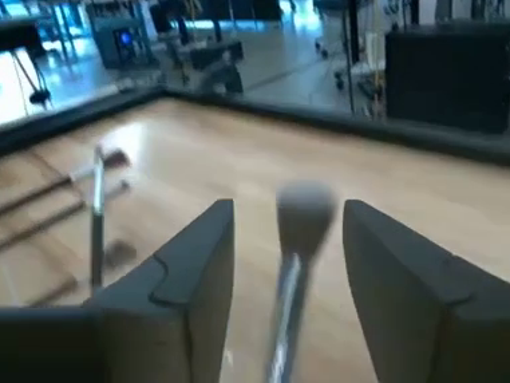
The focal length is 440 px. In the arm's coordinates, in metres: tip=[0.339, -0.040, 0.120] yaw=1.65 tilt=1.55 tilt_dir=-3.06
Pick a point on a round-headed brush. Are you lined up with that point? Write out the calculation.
Round-headed brush: at (303, 222)
Where the gripper would land if it went straight down: below the picture
Offset right in the picture ≈ 0.004 m
Offset up in the picture ≈ 0.027 m
Picture right, in the arm's axes = (cos(yaw), sin(yaw)) = (cos(1.65), sin(1.65)) = (-0.079, 0.997)
Picture up, in the arm's axes = (-sin(yaw), cos(yaw)) = (-0.997, -0.079)
Move = offset right * picture right + offset up * picture up = 0.004 * (-0.079, 0.997) + 0.027 * (-0.997, -0.079) = (-0.027, 0.002) m
New position = tip + move = (0.339, -0.040) + (-0.027, 0.002) = (0.312, -0.038) m
Distance to move = sqrt((-0.027)^2 + 0.002^2) = 0.027 m
Lined up (within 0.02 m)? 0.027 >= 0.02, so no
